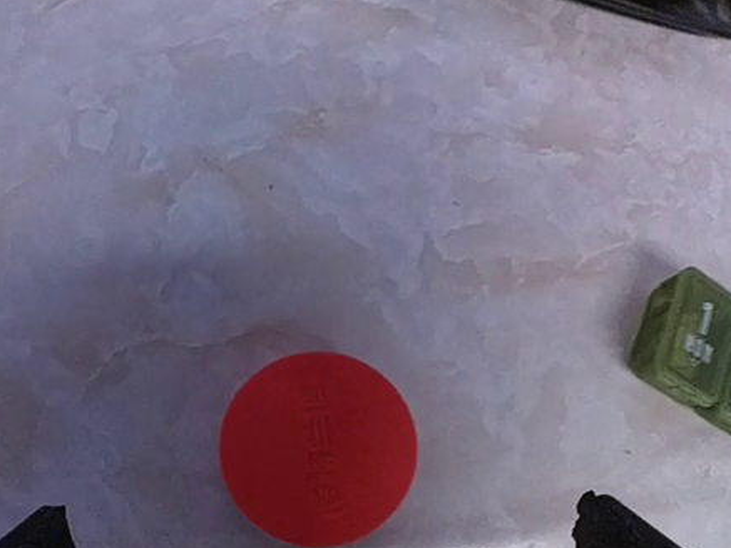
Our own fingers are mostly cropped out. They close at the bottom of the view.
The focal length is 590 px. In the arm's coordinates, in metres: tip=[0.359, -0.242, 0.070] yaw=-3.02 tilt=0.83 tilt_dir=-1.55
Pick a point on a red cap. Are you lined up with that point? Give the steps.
Red cap: at (318, 440)
Where the gripper would land if lowered straight down: (305, 521)
Offset right in the picture ≈ 0.004 m
Offset up in the picture ≈ 0.022 m
Picture right, in the arm's axes = (cos(yaw), sin(yaw)) = (cos(-3.02), sin(-3.02)) = (-0.993, -0.121)
Picture up, in the arm's axes = (-sin(yaw), cos(yaw)) = (0.121, -0.993)
Move = offset right * picture right + offset up * picture up = 0.004 * (-0.993, -0.121) + 0.022 * (0.121, -0.993) = (-0.001, -0.022) m
Target = tip + move = (0.359, -0.242) + (-0.001, -0.022) = (0.358, -0.264) m
Distance to move = sqrt((-0.001)^2 + (-0.022)^2) = 0.022 m
Lined up (within 0.02 m)? 0.022 >= 0.02, so no
